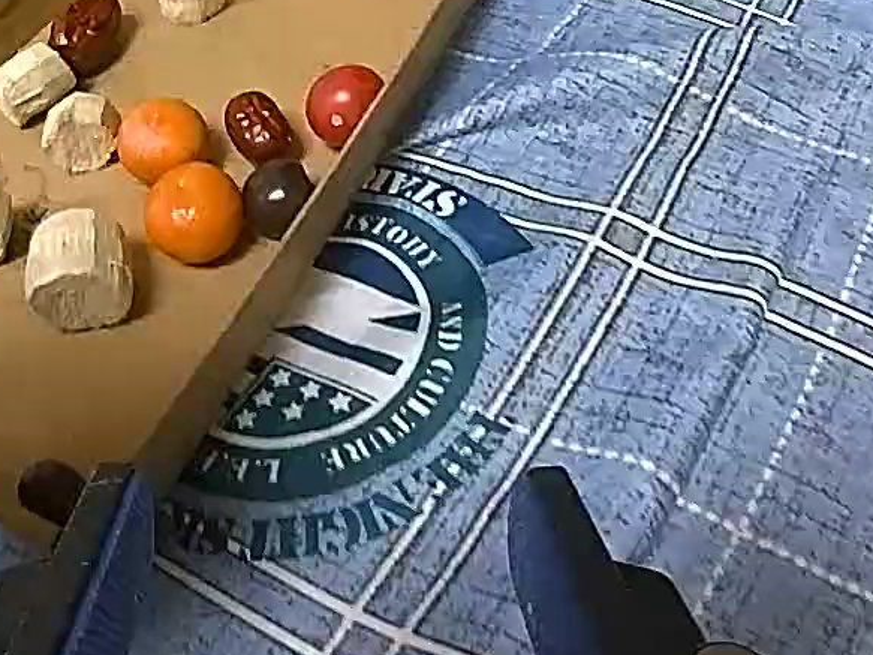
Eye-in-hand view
To stack the red tomato at x=342, y=95 on top of the orange fruit at x=192, y=209, which way across the picture must the red tomato at x=342, y=95 be moved, left or right?
Left.
Someone behind the camera has a finger on the orange fruit at x=192, y=209. Should I tell them to slide it right or left to reach the red tomato at x=342, y=95?
Right.
Would a line sliding down from the top of the photo reach the orange fruit at x=192, y=209 before the red tomato at x=342, y=95?
No.
Should the operator aim the camera further left or right to frame the dark date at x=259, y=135 in the middle?
Left.
